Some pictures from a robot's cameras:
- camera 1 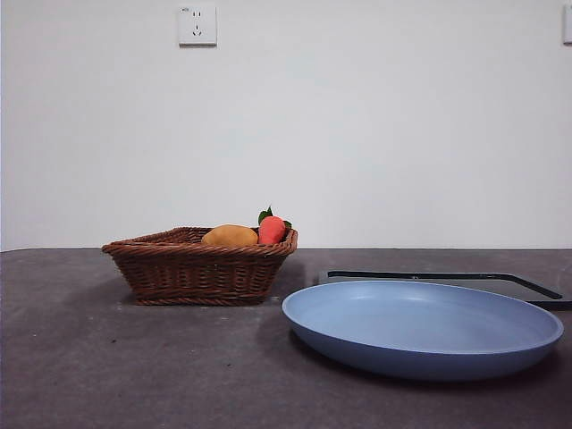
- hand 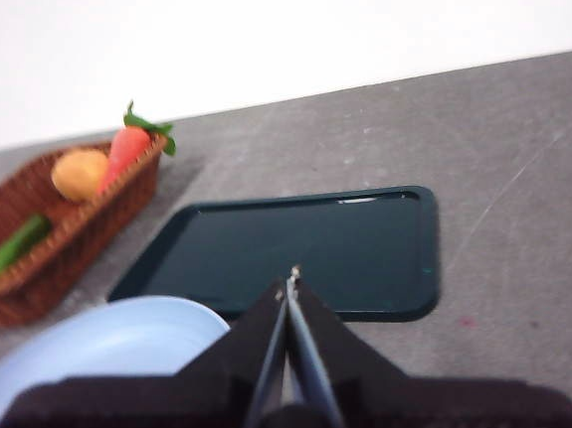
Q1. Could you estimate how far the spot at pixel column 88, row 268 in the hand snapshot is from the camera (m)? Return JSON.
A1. {"answer_m": 0.445}

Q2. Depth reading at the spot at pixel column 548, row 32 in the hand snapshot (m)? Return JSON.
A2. {"answer_m": 0.621}

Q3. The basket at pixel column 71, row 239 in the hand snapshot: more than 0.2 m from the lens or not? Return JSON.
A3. {"answer": true}

